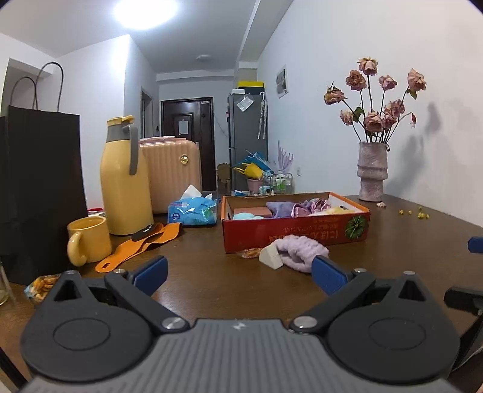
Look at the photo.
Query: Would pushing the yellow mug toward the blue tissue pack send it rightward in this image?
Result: yes
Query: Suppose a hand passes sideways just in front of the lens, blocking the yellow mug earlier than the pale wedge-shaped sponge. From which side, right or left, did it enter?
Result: left
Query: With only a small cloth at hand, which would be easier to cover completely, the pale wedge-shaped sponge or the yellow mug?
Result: the pale wedge-shaped sponge
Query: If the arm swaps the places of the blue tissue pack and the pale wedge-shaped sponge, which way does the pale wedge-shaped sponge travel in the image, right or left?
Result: left
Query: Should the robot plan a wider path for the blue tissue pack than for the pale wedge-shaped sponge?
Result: yes
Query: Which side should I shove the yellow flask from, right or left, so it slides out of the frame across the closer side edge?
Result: right
